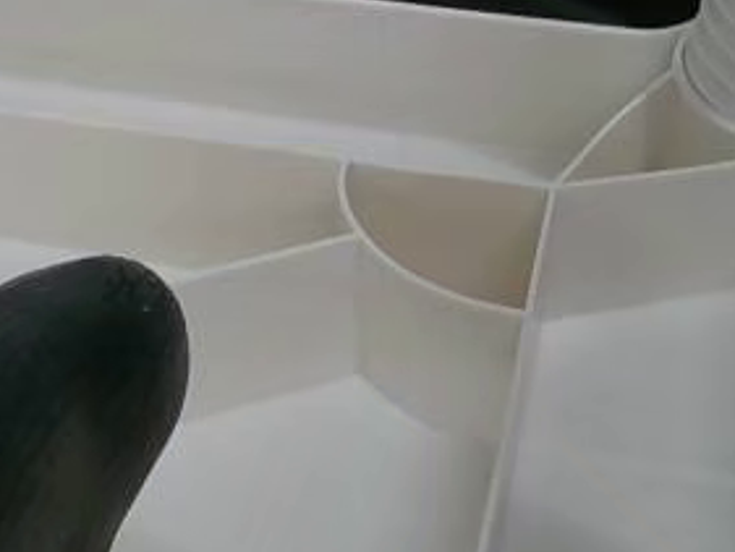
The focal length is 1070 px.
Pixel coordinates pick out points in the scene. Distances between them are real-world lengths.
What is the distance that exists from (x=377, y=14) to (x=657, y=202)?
0.07 meters

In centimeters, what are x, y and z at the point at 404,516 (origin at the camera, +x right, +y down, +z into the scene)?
(0.6, 3.7, 16.8)

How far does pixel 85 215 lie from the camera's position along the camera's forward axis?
0.21 metres

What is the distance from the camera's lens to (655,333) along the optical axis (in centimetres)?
18.3

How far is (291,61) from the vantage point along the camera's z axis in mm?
224

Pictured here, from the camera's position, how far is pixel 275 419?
0.18 metres

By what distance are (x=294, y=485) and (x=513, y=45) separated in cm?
9.8

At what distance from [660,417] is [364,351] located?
0.168 feet

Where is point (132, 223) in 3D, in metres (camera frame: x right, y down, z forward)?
(-0.045, -0.010, 0.209)

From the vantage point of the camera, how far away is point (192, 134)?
0.646 ft

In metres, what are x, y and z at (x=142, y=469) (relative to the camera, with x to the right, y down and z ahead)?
(-0.019, 0.017, 0.094)

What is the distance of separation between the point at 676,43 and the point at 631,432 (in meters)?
0.08

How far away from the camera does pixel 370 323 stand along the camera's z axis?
0.18 metres

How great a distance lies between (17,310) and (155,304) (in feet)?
0.05

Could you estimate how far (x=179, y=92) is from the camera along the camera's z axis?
23.5 centimetres

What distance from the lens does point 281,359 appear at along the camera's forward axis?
184mm

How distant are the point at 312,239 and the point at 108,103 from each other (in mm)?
68

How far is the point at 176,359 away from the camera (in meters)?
0.10
